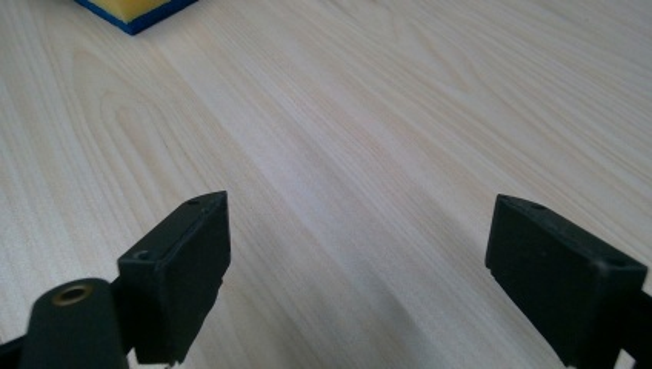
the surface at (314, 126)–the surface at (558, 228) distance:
11.9 cm
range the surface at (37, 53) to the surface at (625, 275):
25.6 cm
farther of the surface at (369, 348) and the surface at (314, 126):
the surface at (314, 126)
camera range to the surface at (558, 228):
7.5 cm
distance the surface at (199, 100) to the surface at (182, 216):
11.2 cm
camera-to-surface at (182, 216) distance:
7.8 cm
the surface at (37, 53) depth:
17.9 cm
